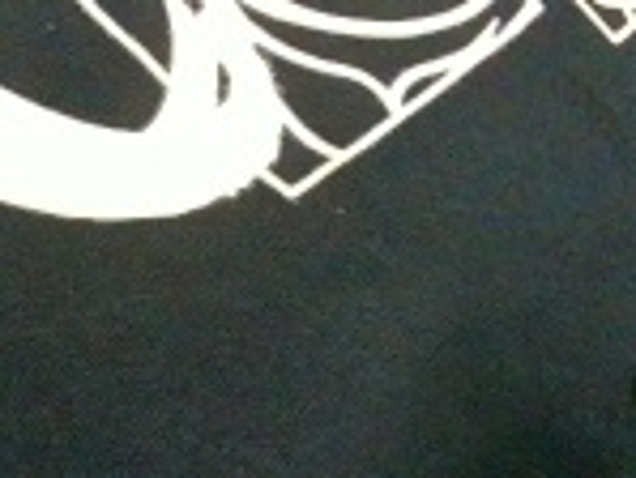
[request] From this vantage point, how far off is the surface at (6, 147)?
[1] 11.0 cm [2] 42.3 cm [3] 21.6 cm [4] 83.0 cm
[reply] 1
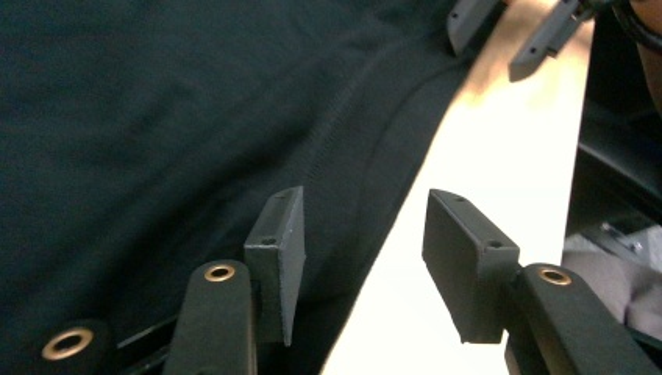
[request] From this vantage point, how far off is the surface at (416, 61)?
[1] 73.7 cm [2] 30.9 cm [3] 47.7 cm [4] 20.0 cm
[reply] 4
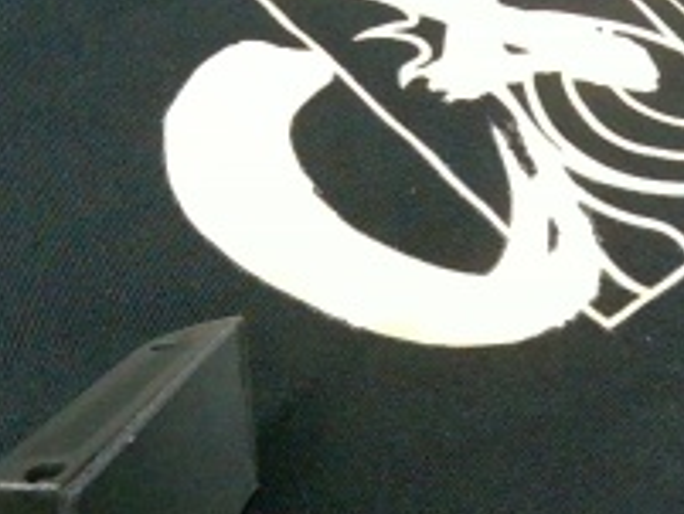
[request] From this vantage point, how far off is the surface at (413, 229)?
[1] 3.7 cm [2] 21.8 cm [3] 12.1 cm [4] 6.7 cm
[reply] 3
